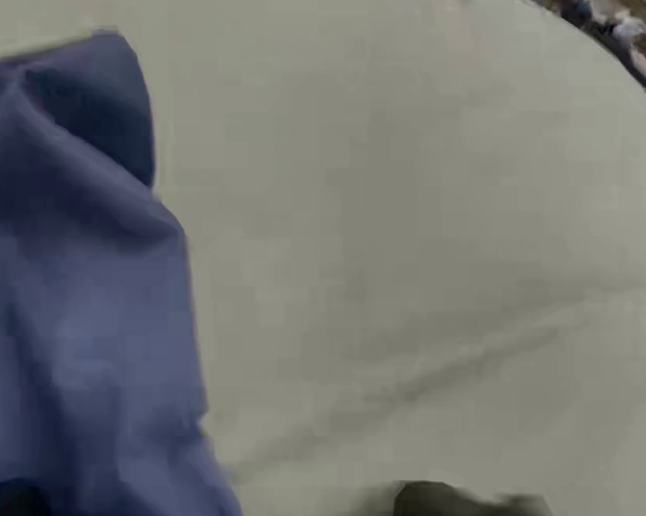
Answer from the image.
[INFO] lens-to-point (561, 44) distance: 52 centimeters
[INFO] point (336, 42) distance to camera: 26 centimeters
[INFO] viewer distance to point (440, 37): 33 centimeters
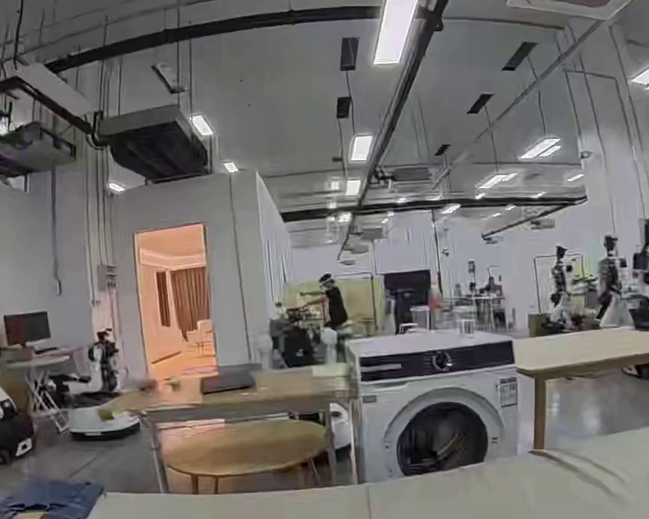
[INFO] lens-to-point (107, 51) distance: 367 centimeters
[INFO] point (100, 508) distance to camera: 90 centimeters
[INFO] viewer distance to point (451, 284): 794 centimeters
